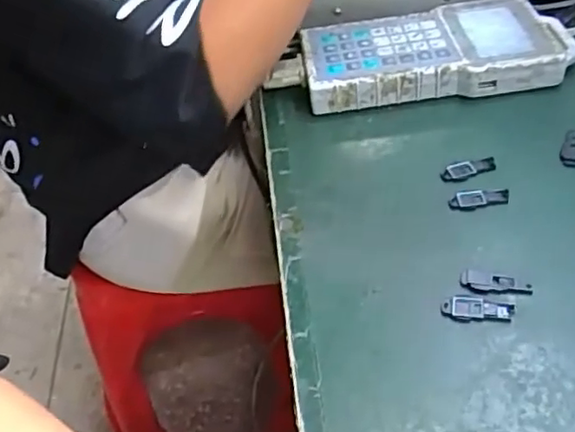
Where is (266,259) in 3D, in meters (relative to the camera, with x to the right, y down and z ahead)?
(-0.022, 0.048, 0.699)

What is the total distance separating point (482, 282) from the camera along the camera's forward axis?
1.224 feet

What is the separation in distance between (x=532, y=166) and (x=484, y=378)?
0.172 meters

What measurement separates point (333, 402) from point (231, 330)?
87.4 cm

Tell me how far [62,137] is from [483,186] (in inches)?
17.41

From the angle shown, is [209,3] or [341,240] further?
[209,3]

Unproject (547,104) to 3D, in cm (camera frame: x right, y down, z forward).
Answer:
(20.4, -8.7, 48.6)

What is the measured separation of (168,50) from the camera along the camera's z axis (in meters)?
0.442

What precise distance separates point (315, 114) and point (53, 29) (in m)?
0.200

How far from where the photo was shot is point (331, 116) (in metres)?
0.504

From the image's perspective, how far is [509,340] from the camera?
34.8 cm

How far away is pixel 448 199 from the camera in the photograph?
0.425 metres

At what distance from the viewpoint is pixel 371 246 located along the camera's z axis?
0.407 meters

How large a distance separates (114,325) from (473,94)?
1.956 ft

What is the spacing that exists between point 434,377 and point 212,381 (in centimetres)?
90.0

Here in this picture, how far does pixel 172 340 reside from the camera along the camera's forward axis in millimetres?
1211

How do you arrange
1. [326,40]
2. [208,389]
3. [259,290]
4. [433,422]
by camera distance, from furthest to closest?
[208,389] → [259,290] → [326,40] → [433,422]

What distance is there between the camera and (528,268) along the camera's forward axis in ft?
1.232

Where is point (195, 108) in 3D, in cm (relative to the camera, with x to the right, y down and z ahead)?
(-6.7, -7.9, 46.5)

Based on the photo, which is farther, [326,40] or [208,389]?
[208,389]

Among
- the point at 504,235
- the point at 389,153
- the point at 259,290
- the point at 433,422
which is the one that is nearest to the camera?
the point at 433,422

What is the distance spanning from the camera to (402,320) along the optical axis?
36.6 centimetres

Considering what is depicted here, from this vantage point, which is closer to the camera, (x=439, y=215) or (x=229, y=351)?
(x=439, y=215)
